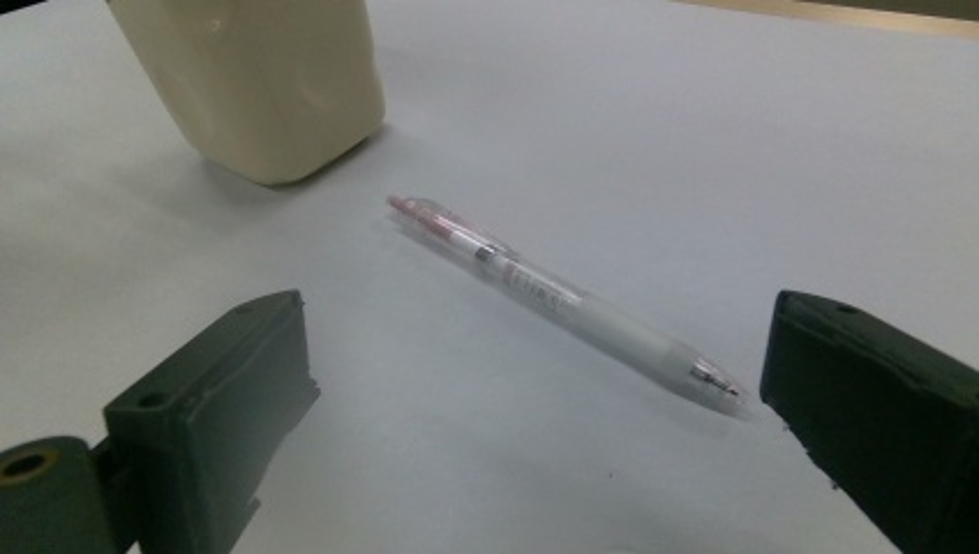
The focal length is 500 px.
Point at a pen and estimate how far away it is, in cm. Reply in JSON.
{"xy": [668, 361], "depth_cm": 14.8}
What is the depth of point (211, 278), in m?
0.193
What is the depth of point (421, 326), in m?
0.171
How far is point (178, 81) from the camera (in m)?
0.199
